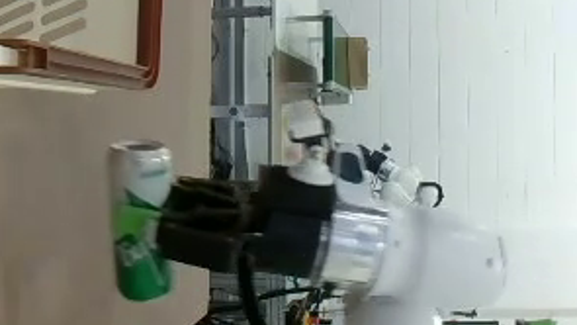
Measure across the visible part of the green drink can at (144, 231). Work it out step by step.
Physical span ≈ 13.5 cm
Edge pixels: (139, 141), (148, 297)
Span in pixels = √((148 - 139)² + (297 - 141)²) = 156 px
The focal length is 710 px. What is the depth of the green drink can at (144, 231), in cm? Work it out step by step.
Distance = focal length · physical span / span in pixels = 710 · 13.5 / 156 = 61.4 cm
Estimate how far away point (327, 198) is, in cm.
59.4
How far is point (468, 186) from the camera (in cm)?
449.4
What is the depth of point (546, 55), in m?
4.363
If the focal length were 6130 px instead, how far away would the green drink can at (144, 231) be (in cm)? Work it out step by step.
Distance = focal length · physical span / span in pixels = 6130 · 13.5 / 156 = 530.5 cm
